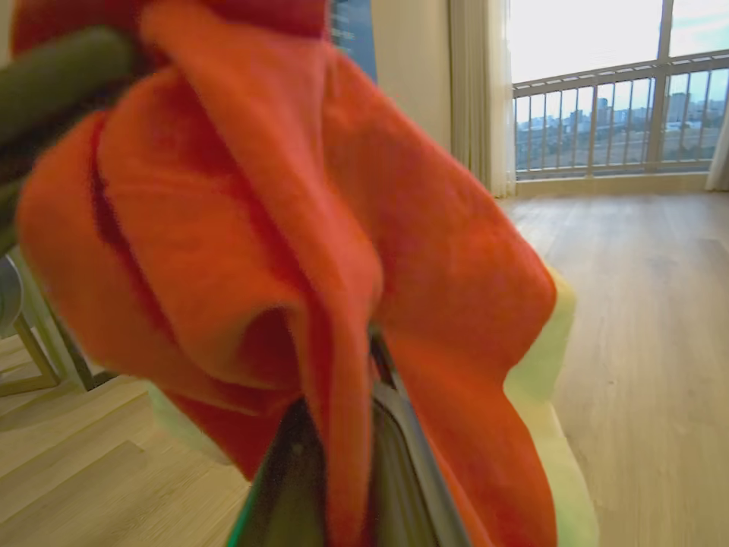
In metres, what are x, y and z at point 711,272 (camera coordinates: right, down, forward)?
(1.392, -0.004, 1.533)

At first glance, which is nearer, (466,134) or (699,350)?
(699,350)

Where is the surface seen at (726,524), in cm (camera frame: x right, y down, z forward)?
(59.1, 41.0, 60.6)

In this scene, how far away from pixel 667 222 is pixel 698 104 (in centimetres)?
148.6

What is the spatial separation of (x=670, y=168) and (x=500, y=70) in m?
1.628

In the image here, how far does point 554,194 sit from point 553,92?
0.877m

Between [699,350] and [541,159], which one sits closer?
[699,350]

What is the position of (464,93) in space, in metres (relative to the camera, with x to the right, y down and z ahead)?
(0.875, -1.586, 3.342)

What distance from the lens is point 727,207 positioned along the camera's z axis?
242.7cm

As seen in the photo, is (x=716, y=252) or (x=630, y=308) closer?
(x=630, y=308)

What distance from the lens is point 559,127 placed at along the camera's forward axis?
3403 millimetres

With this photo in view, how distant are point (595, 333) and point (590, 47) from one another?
2987mm

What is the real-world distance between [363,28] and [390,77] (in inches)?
18.51

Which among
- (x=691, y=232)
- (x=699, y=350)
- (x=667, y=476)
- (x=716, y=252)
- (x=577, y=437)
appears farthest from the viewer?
(x=691, y=232)

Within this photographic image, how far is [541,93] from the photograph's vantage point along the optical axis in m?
3.352

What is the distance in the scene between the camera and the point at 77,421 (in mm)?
1070

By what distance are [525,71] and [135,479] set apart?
12.630 ft

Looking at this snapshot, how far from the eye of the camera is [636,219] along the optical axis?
2414 mm

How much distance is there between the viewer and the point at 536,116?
3430 millimetres

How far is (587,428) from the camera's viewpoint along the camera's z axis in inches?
33.42

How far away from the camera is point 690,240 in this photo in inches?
75.91

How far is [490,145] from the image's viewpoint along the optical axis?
3390mm

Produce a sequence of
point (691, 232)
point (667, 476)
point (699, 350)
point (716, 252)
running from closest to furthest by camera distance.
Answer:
1. point (667, 476)
2. point (699, 350)
3. point (716, 252)
4. point (691, 232)
